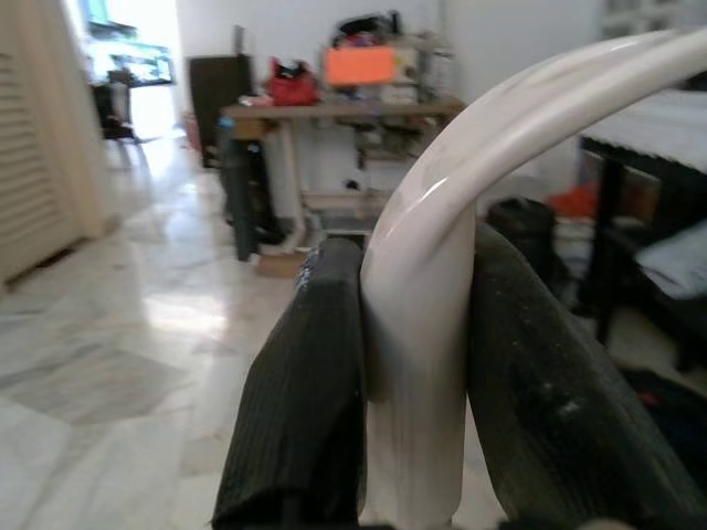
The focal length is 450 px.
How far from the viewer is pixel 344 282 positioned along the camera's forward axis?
71mm

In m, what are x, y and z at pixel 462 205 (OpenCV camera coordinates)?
(0.015, -0.007, 0.062)

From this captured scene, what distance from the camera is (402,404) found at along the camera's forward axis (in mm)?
81

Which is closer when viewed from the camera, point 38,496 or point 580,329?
point 580,329

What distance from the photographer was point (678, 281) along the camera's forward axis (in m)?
0.86

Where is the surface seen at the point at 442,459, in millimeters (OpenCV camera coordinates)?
(18, 41, 90)

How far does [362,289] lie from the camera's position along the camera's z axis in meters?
0.07

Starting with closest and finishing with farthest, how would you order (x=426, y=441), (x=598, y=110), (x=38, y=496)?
(x=598, y=110) < (x=426, y=441) < (x=38, y=496)

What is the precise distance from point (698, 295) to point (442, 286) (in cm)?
100.6

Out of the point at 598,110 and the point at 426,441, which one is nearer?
the point at 598,110

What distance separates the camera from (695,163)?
938 mm

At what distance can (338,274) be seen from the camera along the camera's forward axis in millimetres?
73

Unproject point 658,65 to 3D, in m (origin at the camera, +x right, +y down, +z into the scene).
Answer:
(0.043, -0.027, 0.062)

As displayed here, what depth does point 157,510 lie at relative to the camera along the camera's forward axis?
0.90 metres

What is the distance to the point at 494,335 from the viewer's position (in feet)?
0.21

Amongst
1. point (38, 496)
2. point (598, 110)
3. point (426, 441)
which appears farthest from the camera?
point (38, 496)

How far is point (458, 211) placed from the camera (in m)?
0.06

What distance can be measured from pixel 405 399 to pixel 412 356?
1.1 centimetres

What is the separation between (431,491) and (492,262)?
53mm
